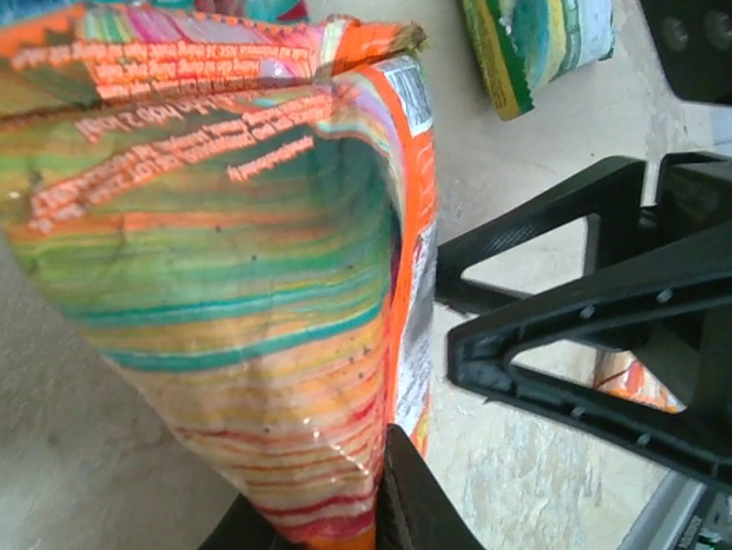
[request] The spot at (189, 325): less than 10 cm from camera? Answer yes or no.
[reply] yes
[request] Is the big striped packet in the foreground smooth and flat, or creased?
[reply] The big striped packet is creased.
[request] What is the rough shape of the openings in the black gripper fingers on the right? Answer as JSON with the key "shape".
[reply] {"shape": "triangular"}
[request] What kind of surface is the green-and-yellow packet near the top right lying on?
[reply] It is lying on a pale, worn-looking surface.
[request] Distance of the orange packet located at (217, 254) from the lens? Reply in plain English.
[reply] From the viewpoint of this photo, the orange packet located at (217, 254) is 6.0 cm away.
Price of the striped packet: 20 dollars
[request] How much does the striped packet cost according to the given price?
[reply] The striped packet costs 20 dollars.
